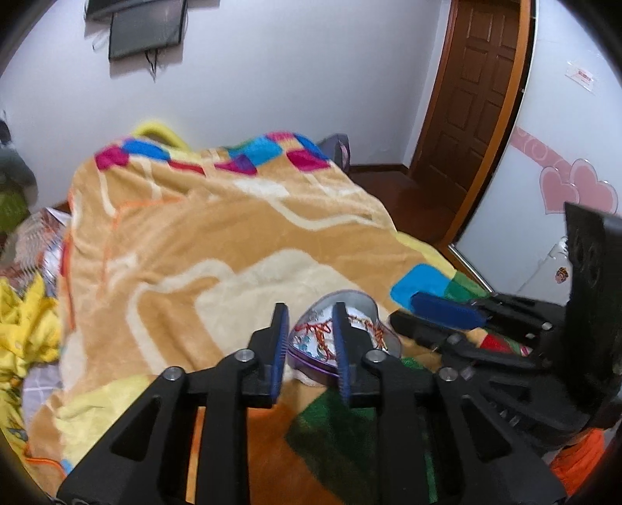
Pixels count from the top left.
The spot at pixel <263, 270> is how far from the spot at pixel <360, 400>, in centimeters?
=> Approximately 22.7 cm
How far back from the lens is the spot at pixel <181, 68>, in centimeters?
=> Approximately 81.4 cm
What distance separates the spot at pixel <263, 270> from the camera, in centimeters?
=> Approximately 27.8 cm
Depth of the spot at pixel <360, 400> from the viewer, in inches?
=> Approximately 2.5 in
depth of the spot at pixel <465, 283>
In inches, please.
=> Approximately 12.2 in
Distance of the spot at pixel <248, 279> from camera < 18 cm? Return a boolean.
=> False
